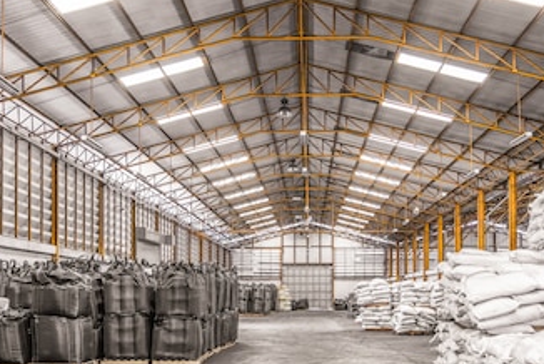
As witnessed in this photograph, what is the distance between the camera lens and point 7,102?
60.1 feet

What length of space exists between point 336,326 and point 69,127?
1236cm

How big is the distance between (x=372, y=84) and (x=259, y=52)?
11.2ft

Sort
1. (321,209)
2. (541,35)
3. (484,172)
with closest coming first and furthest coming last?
1. (541,35)
2. (484,172)
3. (321,209)

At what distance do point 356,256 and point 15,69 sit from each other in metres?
37.4

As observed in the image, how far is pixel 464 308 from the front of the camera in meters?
8.91

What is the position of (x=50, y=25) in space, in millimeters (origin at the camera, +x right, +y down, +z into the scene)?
(-4076, -2884, 14968)

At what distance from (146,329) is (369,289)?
14.2 metres

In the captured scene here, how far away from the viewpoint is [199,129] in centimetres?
2466

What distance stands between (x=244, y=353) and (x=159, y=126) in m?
8.47

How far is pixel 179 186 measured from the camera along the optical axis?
3215cm

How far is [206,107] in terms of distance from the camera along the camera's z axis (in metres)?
21.8

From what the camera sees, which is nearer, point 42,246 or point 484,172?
point 42,246

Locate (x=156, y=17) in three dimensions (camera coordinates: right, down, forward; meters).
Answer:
(-2.25, -3.20, 15.66)

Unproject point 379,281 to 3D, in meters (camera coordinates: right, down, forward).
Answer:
(3.64, 3.33, 27.49)

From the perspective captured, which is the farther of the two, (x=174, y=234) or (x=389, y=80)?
(x=174, y=234)

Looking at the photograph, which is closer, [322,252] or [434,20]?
[434,20]

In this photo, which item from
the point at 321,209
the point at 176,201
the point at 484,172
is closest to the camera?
the point at 484,172

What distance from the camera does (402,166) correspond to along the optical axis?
29227 millimetres

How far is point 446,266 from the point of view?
10.0m

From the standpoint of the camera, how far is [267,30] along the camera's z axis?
17012 millimetres

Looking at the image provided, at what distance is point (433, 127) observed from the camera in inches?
905

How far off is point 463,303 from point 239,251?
4432cm
